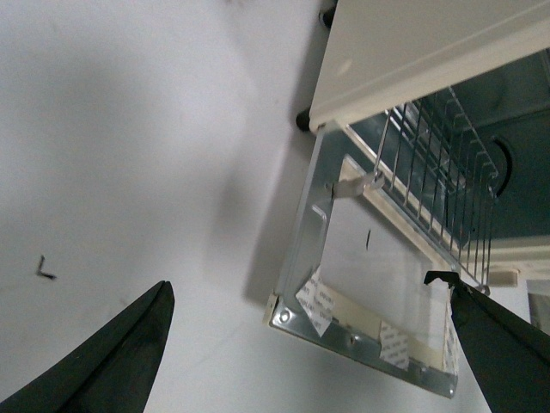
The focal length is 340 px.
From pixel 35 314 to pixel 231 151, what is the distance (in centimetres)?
15.0

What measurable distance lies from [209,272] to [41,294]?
0.090 meters

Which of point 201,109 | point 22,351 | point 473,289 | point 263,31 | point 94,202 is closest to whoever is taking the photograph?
point 473,289

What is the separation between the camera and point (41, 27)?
0.172m

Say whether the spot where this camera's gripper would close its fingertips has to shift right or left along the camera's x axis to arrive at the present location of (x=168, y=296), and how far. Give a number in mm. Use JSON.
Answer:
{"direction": "left", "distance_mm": 39}

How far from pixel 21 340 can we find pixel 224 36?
0.751 feet

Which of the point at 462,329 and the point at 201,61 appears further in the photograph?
the point at 201,61

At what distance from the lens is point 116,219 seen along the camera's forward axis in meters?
0.183

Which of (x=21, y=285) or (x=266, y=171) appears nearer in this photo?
(x=21, y=285)

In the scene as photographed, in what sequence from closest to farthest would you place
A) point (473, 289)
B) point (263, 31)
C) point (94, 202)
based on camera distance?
point (473, 289) → point (94, 202) → point (263, 31)

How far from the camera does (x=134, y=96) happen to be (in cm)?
20.1

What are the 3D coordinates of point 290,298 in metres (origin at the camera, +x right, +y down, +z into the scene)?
(0.009, 0.051, 0.202)

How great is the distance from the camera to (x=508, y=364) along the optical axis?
0.077 m

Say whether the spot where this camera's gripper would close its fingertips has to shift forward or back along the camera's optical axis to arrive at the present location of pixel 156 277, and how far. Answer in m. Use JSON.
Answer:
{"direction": "forward", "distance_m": 0.091}

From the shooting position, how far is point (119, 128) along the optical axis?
192mm

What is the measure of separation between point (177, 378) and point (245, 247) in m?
0.091

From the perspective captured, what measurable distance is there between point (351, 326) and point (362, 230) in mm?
118

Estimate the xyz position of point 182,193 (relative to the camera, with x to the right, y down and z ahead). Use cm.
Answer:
(-5.8, -1.1, 21.4)

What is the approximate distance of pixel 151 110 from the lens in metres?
0.208

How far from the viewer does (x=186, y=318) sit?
0.659ft

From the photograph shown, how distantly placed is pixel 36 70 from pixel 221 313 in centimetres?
16.6

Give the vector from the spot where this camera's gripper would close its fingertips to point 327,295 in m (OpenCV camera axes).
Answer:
(0.027, 0.035, 0.130)

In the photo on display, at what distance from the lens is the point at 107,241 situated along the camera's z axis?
178mm

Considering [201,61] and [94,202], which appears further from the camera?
[201,61]

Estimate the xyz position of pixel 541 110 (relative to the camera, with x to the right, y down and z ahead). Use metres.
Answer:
(0.297, -0.112, 0.377)

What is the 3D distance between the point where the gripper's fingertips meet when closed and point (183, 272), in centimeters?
12.2

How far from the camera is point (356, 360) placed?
237mm
